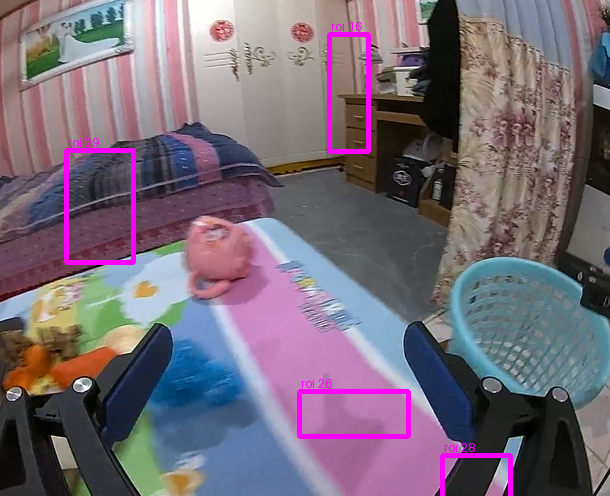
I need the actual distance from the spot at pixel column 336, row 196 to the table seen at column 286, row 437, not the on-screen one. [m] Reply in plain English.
As the crow flies, the spot at pixel column 336, row 196 to the table seen at column 286, row 437 is 1.92 m.
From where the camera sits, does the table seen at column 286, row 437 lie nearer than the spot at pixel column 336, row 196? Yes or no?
yes
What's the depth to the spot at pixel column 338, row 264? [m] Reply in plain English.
Measured from the camera, the spot at pixel column 338, row 264 is 1.27 m away.
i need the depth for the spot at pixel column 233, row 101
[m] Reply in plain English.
The spot at pixel column 233, row 101 appears at a camera distance of 2.12 m.
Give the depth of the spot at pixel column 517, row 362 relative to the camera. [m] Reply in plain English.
The estimated depth of the spot at pixel column 517, row 362 from the camera is 0.36 m.
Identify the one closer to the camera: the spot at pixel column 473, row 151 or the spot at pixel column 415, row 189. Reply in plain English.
From the camera's viewpoint, the closer of the spot at pixel column 473, row 151 and the spot at pixel column 415, row 189 is the spot at pixel column 473, row 151.
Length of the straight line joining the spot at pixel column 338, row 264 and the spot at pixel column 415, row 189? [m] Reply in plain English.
Straight-line distance, the spot at pixel column 338, row 264 to the spot at pixel column 415, row 189: 0.90 m.
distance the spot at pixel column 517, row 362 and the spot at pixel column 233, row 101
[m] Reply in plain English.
Measured point to point, the spot at pixel column 517, row 362 and the spot at pixel column 233, row 101 are 2.46 m apart.
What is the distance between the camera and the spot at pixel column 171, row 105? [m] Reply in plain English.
The spot at pixel column 171, row 105 is at a depth of 2.37 m.
